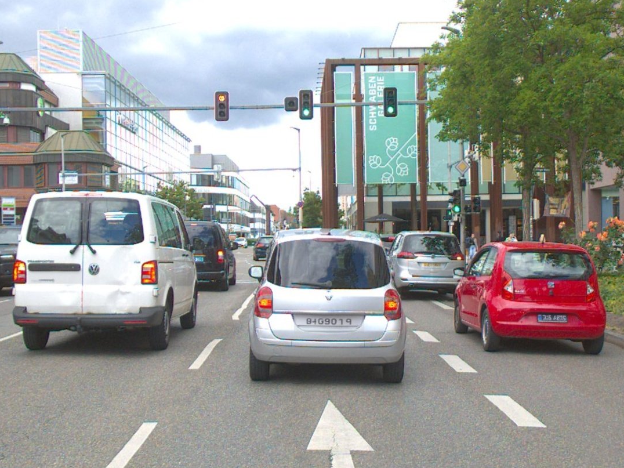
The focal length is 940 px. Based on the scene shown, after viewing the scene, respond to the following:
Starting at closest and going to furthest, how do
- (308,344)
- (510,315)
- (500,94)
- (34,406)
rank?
(34,406) < (308,344) < (510,315) < (500,94)

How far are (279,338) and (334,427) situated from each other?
189 cm

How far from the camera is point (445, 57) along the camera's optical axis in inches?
1061

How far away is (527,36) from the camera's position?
2183 centimetres

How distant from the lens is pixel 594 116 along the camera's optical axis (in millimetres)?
24212

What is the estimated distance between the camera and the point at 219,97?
111 ft

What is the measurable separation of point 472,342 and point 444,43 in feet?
61.7

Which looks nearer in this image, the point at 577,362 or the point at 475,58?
the point at 577,362

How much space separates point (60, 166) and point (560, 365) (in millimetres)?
64663

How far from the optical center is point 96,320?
11320mm

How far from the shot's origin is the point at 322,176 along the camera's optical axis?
256ft

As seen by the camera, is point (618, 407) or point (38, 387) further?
point (38, 387)

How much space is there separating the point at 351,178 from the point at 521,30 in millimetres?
42585

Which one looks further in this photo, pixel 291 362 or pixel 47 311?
pixel 47 311

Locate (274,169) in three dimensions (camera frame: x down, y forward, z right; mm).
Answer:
(-4238, 64713, -2597)

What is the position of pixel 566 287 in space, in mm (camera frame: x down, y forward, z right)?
(677, 12251, 3356)

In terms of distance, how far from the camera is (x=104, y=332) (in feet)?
38.2

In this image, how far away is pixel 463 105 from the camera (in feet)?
81.4

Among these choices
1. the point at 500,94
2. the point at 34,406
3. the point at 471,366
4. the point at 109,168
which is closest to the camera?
the point at 34,406

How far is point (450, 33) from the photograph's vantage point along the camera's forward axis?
1215 inches

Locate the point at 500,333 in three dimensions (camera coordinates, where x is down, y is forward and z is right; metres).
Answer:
(1.24, 12.30, 2.49)

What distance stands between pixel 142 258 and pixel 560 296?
5.42 m

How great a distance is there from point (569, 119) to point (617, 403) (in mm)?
15150
